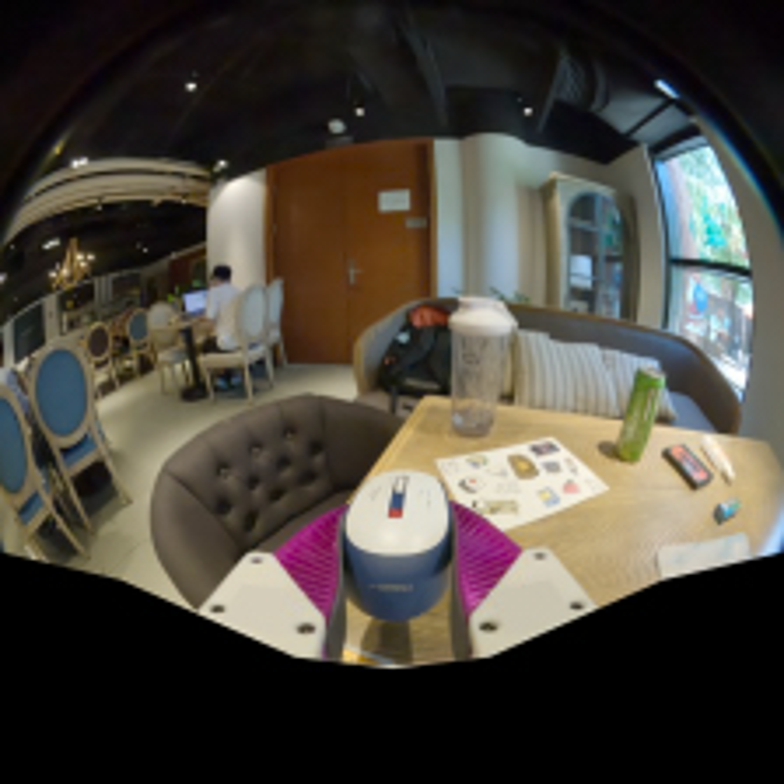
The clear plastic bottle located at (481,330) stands 20.6 cm high.
